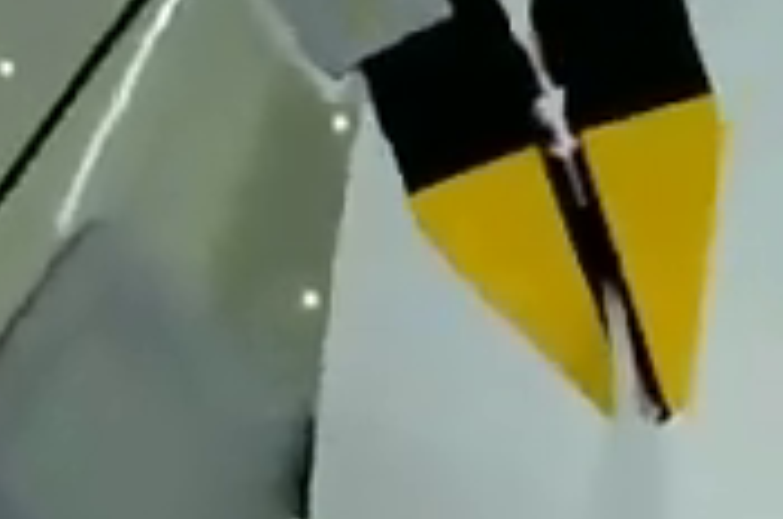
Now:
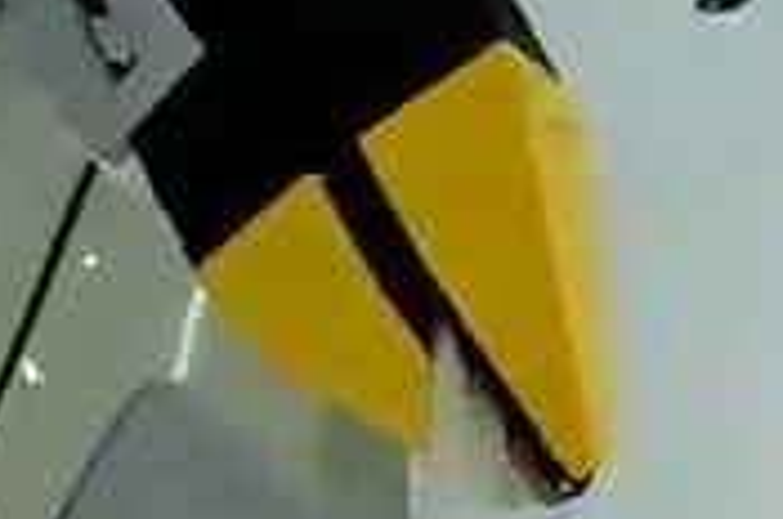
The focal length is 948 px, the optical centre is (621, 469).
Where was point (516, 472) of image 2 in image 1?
moved
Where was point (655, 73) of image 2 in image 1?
out of view
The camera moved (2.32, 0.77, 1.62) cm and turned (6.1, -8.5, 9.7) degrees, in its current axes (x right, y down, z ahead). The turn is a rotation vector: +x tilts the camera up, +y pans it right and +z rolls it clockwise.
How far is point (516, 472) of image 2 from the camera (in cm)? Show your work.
Same point in image 1: it moved, so can't triangulate
Estimated depth ≈ 11.1 cm
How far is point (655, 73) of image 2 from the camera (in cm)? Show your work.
Same point in image 1: out of view, so can't triangulate
Estimated depth ≈ 77.1 cm
